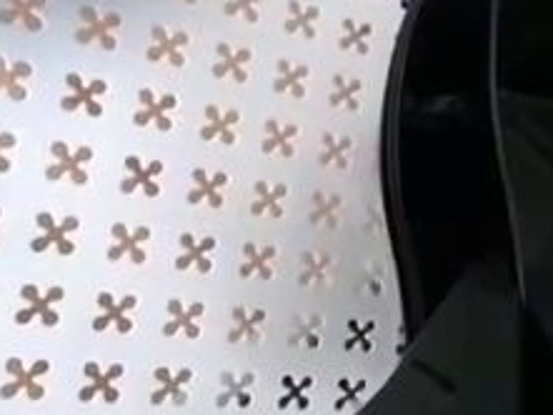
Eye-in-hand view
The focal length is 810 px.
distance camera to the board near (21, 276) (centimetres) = 13.5
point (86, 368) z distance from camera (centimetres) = 14.0
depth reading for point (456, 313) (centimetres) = 8.7
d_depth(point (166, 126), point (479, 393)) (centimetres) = 7.3
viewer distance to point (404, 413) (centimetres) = 6.7
